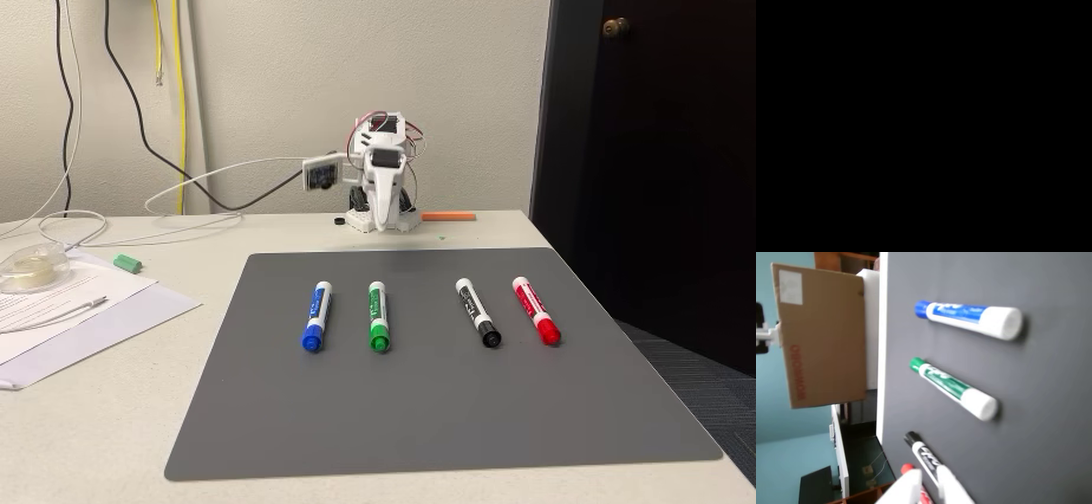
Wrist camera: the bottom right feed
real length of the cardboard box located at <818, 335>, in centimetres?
It's 41.7 centimetres long.
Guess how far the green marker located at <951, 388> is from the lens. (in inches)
Close to 6.1 inches.
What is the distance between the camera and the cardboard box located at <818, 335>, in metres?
0.560 metres.
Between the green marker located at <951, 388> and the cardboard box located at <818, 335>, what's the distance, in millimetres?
Around 551 millimetres, point to point.
